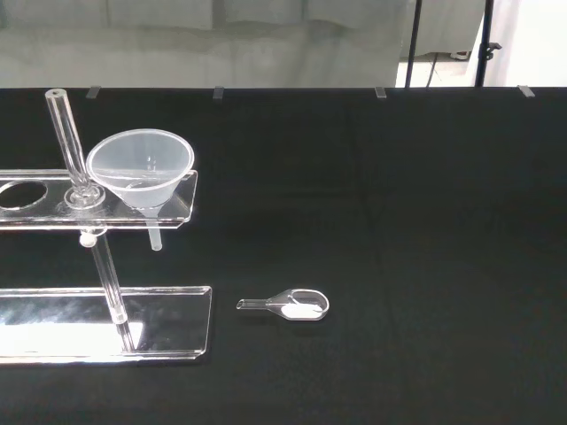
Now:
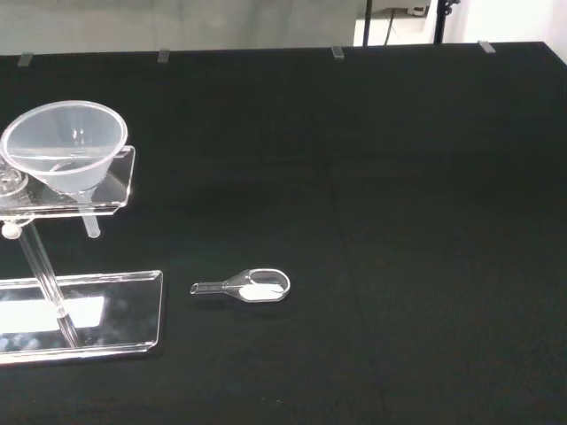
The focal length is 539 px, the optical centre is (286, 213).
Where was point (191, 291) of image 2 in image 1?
[237, 307]
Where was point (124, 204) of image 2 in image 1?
[187, 219]
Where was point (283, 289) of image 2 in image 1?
[323, 310]
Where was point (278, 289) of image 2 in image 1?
[318, 308]
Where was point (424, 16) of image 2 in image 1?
[467, 60]
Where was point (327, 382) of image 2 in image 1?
[362, 398]
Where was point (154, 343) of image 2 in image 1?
[202, 351]
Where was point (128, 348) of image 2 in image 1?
[179, 354]
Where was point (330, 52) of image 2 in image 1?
[373, 93]
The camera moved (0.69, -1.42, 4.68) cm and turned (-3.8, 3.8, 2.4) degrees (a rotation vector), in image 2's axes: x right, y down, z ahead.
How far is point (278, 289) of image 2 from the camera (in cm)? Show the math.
In image 1: (318, 308)
Lens distortion: small
With the camera's turn undone = (318, 308) rotated by (3.8, -3.8, -2.4) degrees = (285, 271)
Shift in y = 271 − 289 = -18 px
Pixels from centre = 271 − 213 = 58 px
Depth = (focal length × move down − pixels from centre × move ahead) ÷ shift = (539 × (-1.42) − 58 × 4.68) ÷ (-18) = (-765.38 − 271.44) ÷ (-18) = -1036.82 ÷ (-18) = 57.6 cm
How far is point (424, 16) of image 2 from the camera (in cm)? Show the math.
In image 1: (467, 60)
Lens distortion: small
With the camera's turn undone = (467, 60) rotated by (3.8, -3.8, -2.4) degrees = (424, 17)
Shift in y = 17 − 16 = 1 px, too small to triangulate
Depth by eye ≈ 235.1 cm
